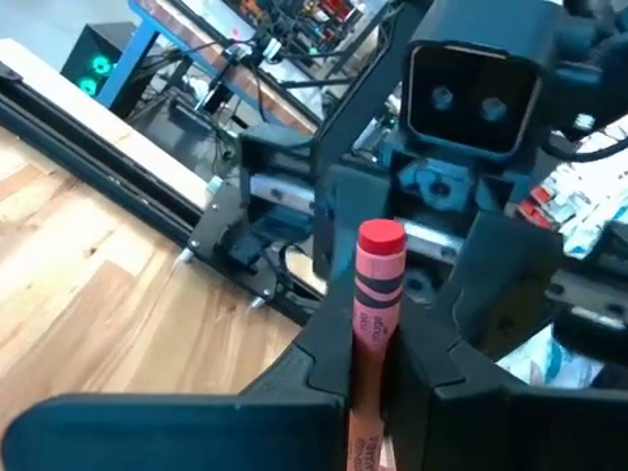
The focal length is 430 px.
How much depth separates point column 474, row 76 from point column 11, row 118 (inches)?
About 12.3 inches.
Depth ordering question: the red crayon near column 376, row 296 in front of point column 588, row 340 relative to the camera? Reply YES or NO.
YES
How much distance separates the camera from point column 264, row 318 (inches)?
That's 21.0 inches.
